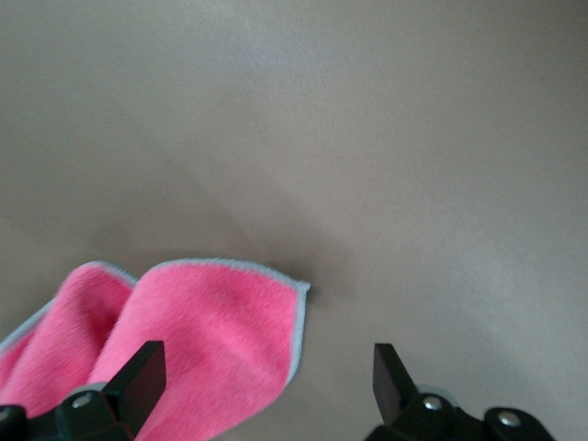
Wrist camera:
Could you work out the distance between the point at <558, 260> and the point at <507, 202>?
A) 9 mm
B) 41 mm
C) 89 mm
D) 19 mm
B
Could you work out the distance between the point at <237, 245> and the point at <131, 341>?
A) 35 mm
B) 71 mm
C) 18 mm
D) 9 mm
B
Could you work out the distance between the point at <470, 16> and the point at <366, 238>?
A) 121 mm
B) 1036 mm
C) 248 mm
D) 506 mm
A
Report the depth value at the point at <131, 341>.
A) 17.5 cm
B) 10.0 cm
A
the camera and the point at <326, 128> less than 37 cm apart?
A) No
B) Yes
B
